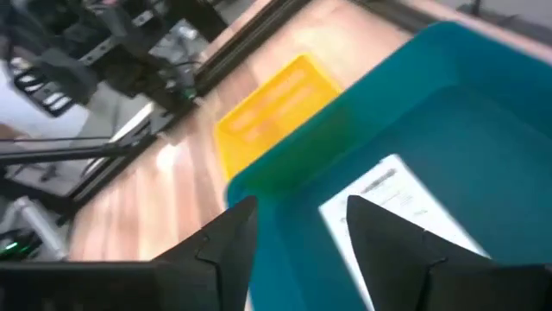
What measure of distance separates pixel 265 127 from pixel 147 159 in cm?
32.0

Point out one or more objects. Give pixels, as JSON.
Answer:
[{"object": "card", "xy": [401, 207]}]

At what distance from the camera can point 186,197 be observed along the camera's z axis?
43.7 centimetres

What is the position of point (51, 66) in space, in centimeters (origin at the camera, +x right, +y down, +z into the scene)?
(-24.8, -10.0, 30.5)

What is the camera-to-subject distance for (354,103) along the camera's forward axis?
0.27 metres

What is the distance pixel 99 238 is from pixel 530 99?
64.9 centimetres

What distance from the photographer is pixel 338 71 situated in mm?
381

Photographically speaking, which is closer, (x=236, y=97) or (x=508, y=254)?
(x=508, y=254)

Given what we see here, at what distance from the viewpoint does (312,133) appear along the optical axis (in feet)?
0.91

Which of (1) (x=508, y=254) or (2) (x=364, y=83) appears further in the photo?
(2) (x=364, y=83)

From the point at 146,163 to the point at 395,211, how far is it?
0.50 meters

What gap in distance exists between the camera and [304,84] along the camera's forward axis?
36.6 cm

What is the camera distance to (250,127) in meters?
0.38

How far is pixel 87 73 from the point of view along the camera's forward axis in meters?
0.31

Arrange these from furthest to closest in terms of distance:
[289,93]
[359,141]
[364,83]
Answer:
[289,93]
[359,141]
[364,83]

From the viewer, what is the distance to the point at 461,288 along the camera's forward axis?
5.0 centimetres

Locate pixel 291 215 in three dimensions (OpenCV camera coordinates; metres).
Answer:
(0.016, 0.063, 0.308)

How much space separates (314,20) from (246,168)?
0.32 m
